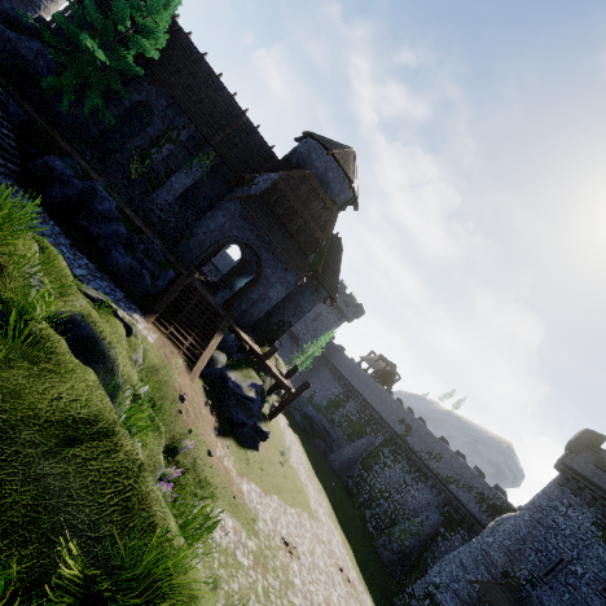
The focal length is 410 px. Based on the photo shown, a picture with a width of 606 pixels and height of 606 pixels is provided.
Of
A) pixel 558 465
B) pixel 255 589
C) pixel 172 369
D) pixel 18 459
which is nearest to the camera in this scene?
pixel 18 459

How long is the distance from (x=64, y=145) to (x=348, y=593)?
24.9 m

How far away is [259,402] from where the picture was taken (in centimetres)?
2291

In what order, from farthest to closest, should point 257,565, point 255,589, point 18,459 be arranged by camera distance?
point 257,565 > point 255,589 > point 18,459

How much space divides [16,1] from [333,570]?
146ft

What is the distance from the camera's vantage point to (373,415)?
4802 cm

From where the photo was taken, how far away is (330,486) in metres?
35.0

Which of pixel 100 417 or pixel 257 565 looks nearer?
pixel 100 417

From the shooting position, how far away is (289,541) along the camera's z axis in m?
17.7

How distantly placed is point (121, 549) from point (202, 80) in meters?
27.3

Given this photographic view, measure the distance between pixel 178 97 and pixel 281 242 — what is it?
10021mm

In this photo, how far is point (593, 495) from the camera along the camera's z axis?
22916 millimetres

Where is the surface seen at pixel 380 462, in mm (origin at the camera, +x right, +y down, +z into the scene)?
(7979, 16636, 41412)

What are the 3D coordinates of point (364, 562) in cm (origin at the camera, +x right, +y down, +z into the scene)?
(405, 1718, 2588)

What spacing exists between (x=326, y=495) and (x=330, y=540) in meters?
7.96

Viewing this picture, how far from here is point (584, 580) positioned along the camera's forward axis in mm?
20228

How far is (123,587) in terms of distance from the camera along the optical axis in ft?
12.7

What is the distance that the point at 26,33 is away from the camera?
20642mm

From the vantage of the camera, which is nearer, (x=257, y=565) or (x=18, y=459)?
(x=18, y=459)

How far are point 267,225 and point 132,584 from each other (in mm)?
21207

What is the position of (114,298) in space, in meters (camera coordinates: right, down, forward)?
(-7.25, -0.11, 16.29)

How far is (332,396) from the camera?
58.0 m

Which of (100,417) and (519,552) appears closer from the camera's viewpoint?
(100,417)
